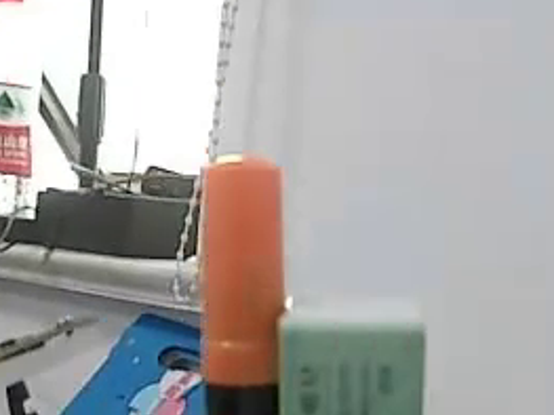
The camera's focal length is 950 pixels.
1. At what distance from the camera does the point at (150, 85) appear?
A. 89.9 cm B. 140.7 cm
A
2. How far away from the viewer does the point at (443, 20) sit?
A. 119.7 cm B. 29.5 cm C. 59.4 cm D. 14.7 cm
C
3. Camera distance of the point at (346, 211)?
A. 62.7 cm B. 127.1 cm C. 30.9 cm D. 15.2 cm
A
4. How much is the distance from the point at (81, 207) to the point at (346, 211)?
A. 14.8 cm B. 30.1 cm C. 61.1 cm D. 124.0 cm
B
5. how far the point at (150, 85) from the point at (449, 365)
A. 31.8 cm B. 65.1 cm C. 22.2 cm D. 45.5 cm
D
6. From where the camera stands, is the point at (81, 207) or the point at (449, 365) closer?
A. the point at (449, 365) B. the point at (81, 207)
A
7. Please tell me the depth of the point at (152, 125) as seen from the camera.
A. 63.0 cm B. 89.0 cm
B
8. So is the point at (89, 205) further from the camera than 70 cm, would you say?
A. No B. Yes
B
